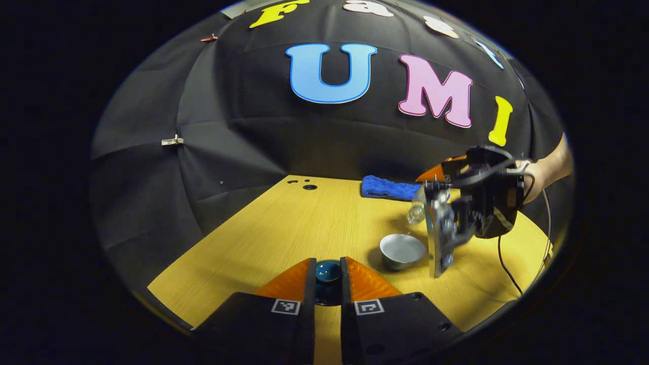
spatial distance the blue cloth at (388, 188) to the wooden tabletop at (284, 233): 0.406 metres
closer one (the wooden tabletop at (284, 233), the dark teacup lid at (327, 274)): the dark teacup lid
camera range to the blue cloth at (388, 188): 0.556 metres
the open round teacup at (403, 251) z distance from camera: 0.232 metres
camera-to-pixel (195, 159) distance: 0.490 metres
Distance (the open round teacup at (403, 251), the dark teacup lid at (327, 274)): 0.180 metres
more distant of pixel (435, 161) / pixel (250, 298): pixel (435, 161)
